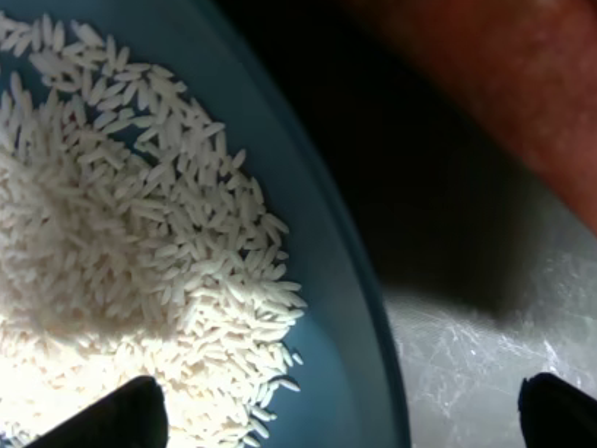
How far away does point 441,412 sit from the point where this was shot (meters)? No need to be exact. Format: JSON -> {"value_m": 0.12}
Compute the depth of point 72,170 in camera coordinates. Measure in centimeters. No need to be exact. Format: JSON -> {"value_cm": 11}
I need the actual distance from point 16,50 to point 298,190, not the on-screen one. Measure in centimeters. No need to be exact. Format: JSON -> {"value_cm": 7}
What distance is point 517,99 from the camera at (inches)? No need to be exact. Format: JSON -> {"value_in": 3}
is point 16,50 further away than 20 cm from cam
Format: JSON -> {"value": false}
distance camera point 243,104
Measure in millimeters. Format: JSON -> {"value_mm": 99}
